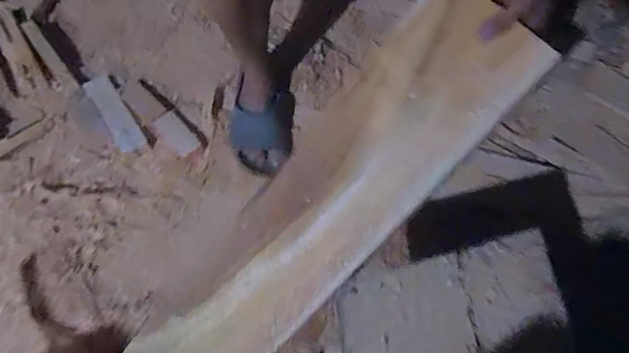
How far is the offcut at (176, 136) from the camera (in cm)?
90.7
